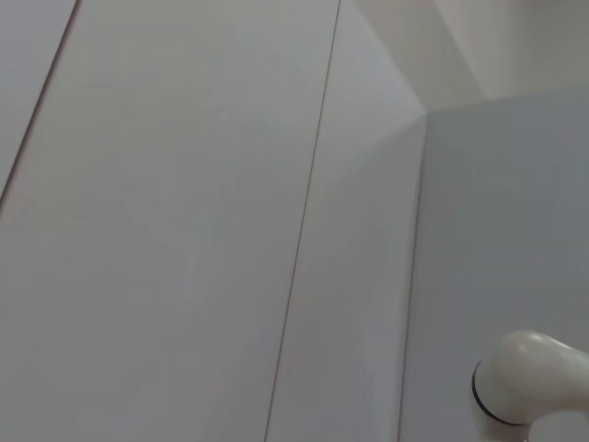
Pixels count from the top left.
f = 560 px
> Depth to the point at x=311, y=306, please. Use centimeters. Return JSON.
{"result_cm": 77.6}
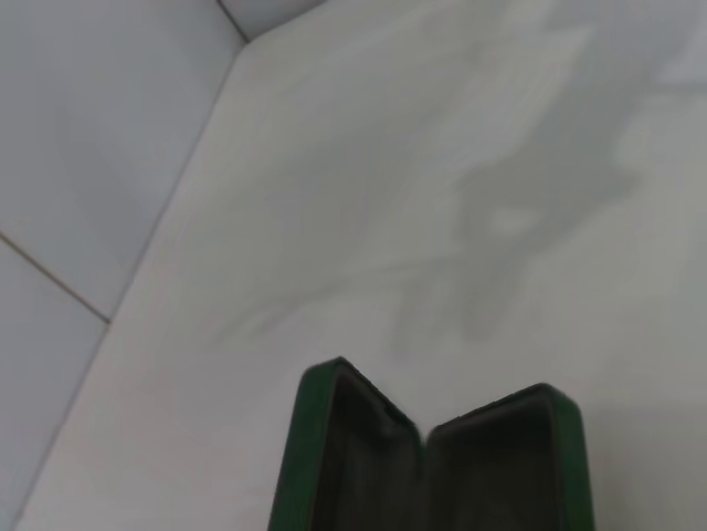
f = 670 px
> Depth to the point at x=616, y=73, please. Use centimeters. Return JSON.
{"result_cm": 38.7}
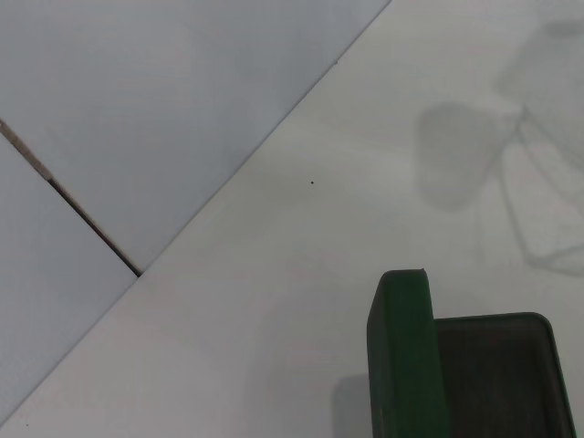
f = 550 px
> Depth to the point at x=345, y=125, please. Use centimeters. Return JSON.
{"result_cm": 45.9}
